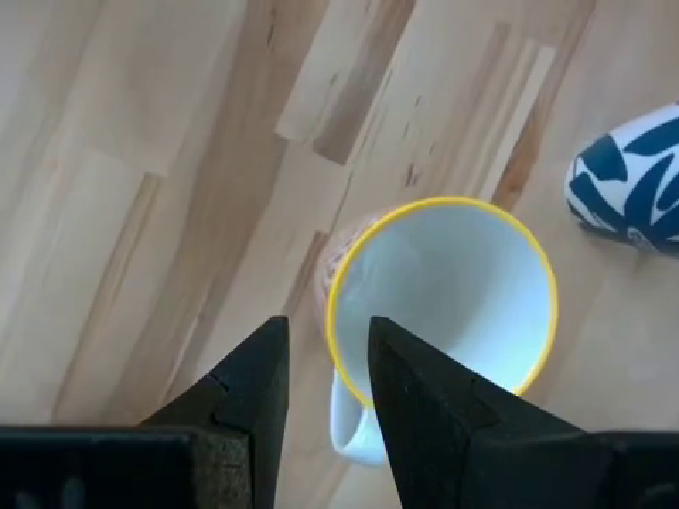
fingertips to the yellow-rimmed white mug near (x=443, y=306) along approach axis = 15.0 cm
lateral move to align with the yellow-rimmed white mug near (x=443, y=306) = right 7.9 cm
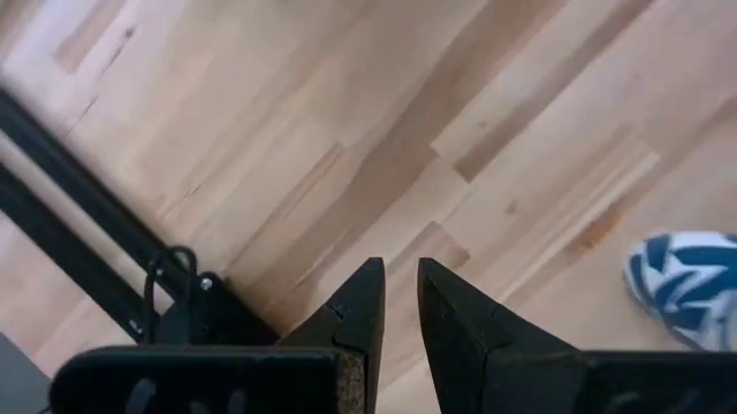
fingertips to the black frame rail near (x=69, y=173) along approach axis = 21.2 cm
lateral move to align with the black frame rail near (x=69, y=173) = left 27.1 cm
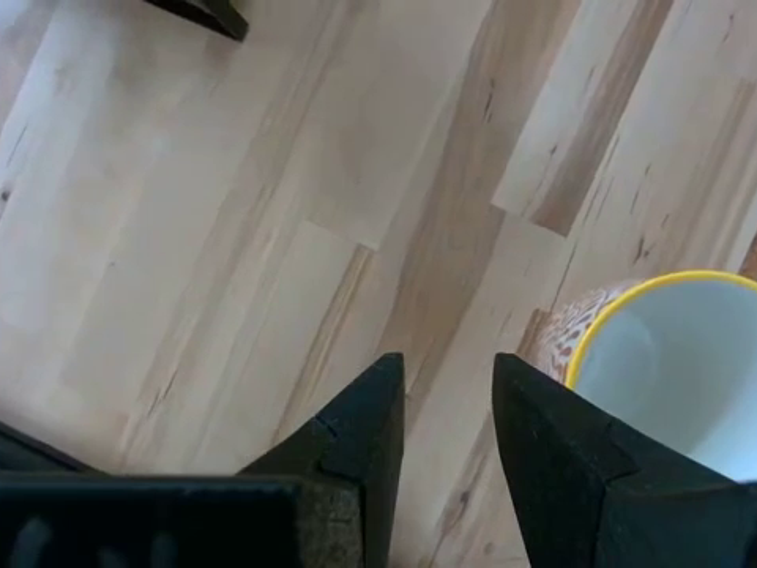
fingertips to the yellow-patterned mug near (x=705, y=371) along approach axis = 13.5 cm
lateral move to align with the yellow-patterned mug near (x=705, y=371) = right 14.2 cm
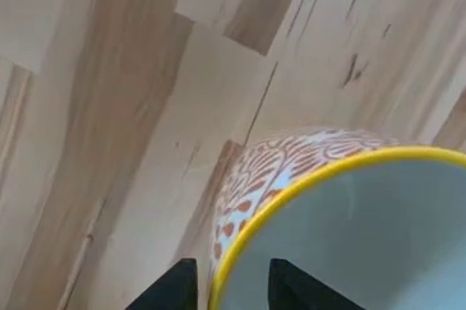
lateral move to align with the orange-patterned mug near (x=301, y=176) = right 1.3 cm
